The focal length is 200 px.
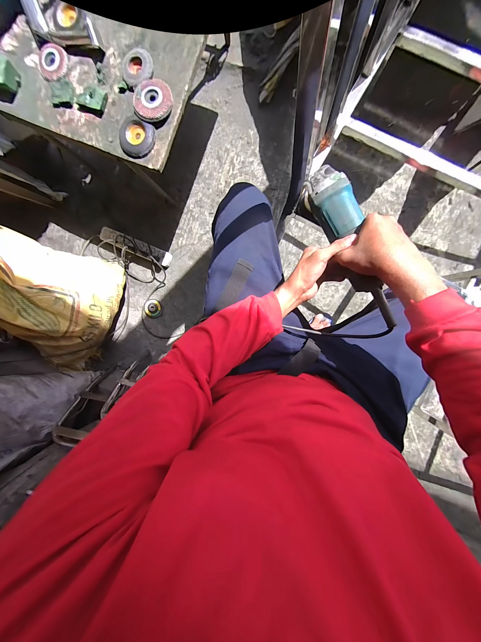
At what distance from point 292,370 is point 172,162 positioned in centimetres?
100.8

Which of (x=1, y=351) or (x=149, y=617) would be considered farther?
(x=1, y=351)

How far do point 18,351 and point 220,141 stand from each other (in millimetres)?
1453

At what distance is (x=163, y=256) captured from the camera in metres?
0.910

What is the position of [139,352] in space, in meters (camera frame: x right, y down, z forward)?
(-0.492, 0.152, 0.985)

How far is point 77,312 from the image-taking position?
75.6 centimetres

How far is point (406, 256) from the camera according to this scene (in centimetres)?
26.2

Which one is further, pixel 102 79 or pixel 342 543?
pixel 102 79

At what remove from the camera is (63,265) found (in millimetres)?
800

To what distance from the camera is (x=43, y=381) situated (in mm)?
760

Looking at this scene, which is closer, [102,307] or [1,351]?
[102,307]

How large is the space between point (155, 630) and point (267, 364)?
282 millimetres

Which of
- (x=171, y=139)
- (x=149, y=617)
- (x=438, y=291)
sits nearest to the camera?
(x=149, y=617)

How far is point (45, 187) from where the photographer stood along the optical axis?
35.62 inches

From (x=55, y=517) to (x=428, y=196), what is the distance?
1.277m

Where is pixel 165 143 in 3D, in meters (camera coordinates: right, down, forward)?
(-0.189, -0.447, 0.511)

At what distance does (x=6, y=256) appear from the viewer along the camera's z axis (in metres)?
0.673

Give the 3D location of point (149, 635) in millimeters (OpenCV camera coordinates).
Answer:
(-43, 147, 94)

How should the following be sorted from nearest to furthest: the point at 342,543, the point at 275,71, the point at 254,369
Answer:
the point at 342,543 < the point at 254,369 < the point at 275,71

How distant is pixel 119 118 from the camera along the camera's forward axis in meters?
0.527

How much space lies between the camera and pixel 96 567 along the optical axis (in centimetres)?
10.4

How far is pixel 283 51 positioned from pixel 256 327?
1.142 meters

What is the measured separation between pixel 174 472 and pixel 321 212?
0.410m
